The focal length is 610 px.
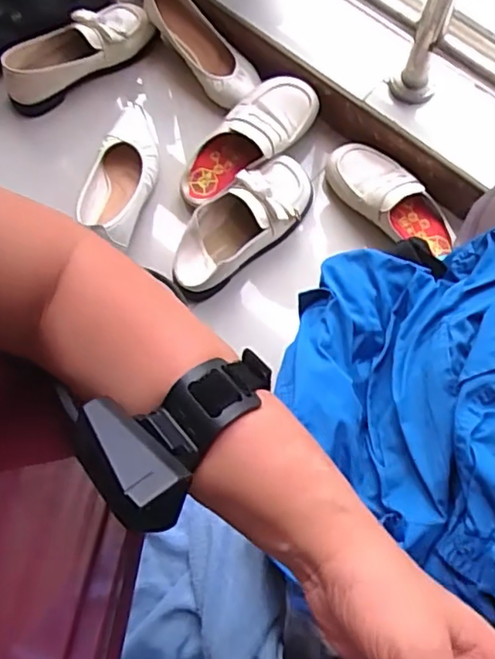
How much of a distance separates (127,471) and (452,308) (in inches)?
16.33

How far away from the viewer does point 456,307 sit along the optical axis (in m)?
0.592

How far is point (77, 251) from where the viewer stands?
0.339m

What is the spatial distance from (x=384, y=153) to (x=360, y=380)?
0.401 meters

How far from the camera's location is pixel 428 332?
60.2cm

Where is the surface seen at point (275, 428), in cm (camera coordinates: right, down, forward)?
(1.4, 5.0, 30.5)

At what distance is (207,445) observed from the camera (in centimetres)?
30.5

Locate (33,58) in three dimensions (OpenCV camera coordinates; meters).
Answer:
(-0.305, -0.389, 0.886)

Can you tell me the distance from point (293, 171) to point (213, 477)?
644 millimetres

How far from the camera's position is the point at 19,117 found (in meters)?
0.959

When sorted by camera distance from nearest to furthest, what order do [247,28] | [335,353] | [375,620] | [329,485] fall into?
[375,620] < [329,485] < [335,353] < [247,28]

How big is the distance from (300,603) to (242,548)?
14.3 centimetres

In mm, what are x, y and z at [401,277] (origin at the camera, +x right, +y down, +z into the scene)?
(165, -56, 643)

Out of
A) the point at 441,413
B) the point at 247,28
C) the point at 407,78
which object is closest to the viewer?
the point at 441,413

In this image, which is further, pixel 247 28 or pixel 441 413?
pixel 247 28

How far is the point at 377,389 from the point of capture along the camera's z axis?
0.621 metres

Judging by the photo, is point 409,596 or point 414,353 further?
point 414,353

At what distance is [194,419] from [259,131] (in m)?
0.628

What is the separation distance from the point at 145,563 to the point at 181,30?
79.1cm

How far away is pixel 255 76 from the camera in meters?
0.929

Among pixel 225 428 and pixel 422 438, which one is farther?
pixel 422 438

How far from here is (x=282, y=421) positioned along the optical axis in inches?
12.19

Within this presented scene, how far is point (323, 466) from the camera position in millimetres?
297
